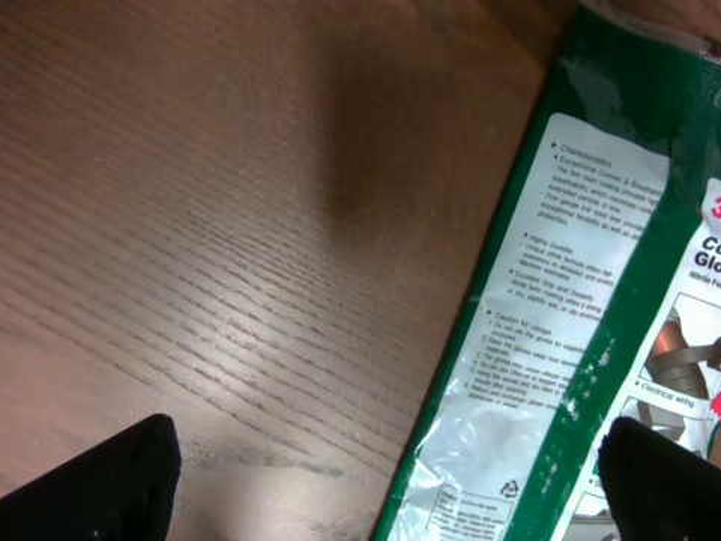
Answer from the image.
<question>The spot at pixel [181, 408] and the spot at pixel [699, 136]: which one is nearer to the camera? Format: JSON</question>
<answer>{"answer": "spot at pixel [699, 136]"}</answer>
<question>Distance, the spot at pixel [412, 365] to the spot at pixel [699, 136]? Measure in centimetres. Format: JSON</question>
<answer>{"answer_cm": 14.6}</answer>
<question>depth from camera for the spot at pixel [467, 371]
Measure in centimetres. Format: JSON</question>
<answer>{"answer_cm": 19.9}</answer>
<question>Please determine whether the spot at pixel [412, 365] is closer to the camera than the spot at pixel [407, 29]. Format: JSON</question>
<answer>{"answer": false}</answer>
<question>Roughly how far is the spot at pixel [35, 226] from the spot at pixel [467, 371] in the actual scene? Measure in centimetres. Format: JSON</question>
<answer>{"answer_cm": 18.2}</answer>
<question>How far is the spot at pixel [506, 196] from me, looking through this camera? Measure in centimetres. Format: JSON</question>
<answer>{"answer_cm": 18.7}</answer>
